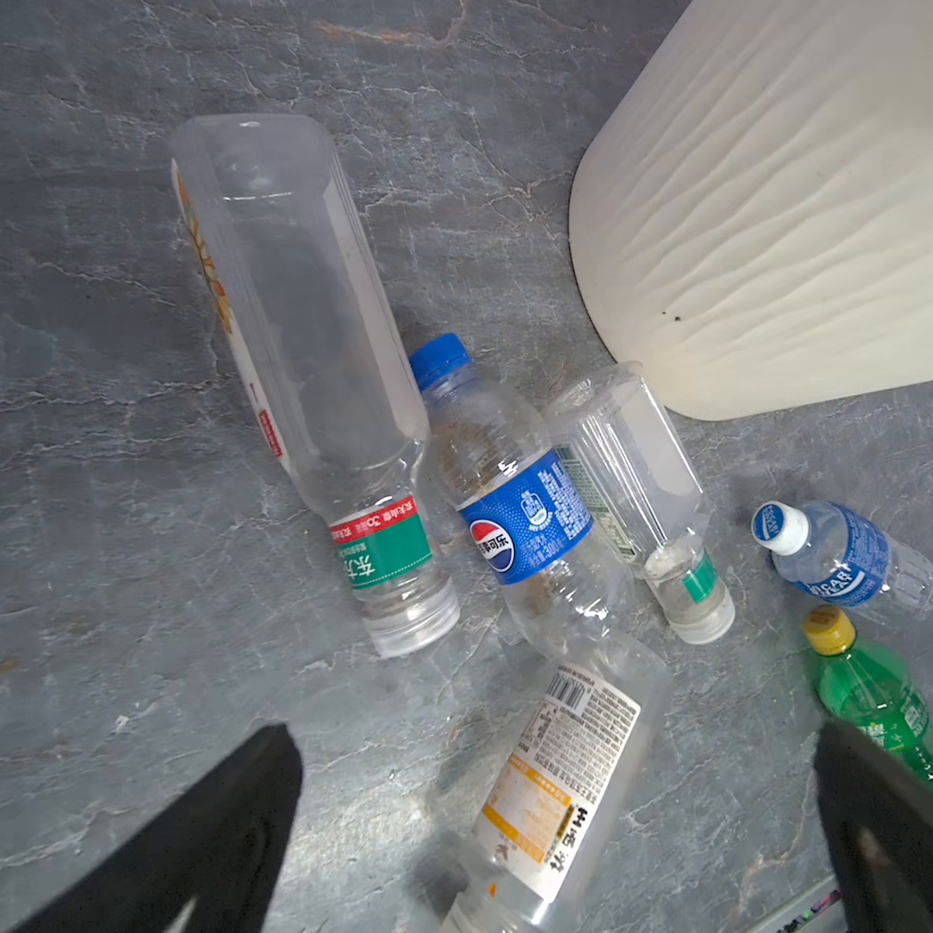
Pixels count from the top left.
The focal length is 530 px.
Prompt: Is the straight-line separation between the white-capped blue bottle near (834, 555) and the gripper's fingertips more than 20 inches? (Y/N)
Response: N.

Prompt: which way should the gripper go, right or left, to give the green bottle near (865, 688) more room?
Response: Left.

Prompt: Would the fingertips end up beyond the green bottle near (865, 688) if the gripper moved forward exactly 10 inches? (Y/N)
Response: Y.

